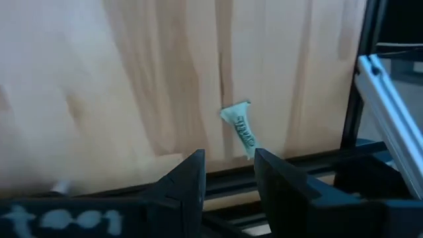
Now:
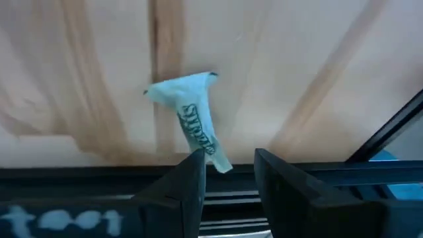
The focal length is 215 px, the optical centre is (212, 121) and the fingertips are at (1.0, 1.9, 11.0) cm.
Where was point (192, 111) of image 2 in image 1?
[241, 119]
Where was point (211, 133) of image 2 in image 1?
[252, 133]
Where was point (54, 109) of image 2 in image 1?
[176, 136]
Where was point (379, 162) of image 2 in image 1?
[363, 145]
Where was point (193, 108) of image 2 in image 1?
[241, 117]
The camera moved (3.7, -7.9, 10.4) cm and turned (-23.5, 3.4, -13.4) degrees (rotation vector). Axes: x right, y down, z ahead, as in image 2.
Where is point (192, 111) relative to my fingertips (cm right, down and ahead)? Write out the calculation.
Same point in image 1: (241, 119)
Lens distortion: small
Without the rotation = (241, 119) rotated by (23.5, -3.4, 13.4) degrees = (241, 33)
Disparity in y = 33 - 111 = -78 px
Pixels from centre = 33 - 121 = -88 px
Depth = (focal length * move down - pixels from centre * move ahead) / disparity = (215 * (-7.9) - (-88) * 10.4) / (-78) = (-1698.5 - (-915.2)) / (-78) = -783.3 / (-78) = 10.0 cm
Right of the camera = (x - centre x) * depth / focal length = (192 - 212) * 10.0 / 215 = -0.9 cm
Down from the camera = (y - centre y) * depth / focal length = (111 - 121) * 10.0 / 215 = -0.5 cm
Offset = (right, down, depth) - fingertips = (-0.9, -0.5, 10.0) - (1.0, 1.9, 11.0) = (-1.9, -2.4, -1.0) cm
Between the fingers? no
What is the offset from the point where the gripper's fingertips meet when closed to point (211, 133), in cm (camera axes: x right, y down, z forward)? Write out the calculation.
Same point in image 1: (252, 133)
Lens distortion: small
Without the rotation = (252, 133) rotated by (23.5, -3.4, 13.4) degrees = (247, 51)
Disparity in y = 51 - 133 = -82 px
Pixels from centre = 51 - 121 = -70 px
Depth = (focal length * move down - pixels from centre * move ahead) / disparity = (215 * (-7.9) - (-70) * 10.4) / (-82) = (-1698.5 - (-728)) / (-82) = -970.5 / (-82) = 11.8 cm
Right of the camera = (x - centre x) * depth / focal length = (211 - 212) * 11.8 / 215 = -0.1 cm
Down from the camera = (y - centre y) * depth / focal length = (133 - 121) * 11.8 / 215 = 0.7 cm
Offset = (right, down, depth) - fingertips = (-0.1, 0.7, 11.8) - (1.0, 1.9, 11.0) = (-1.1, -1.2, 0.8) cm
Between the fingers? maybe
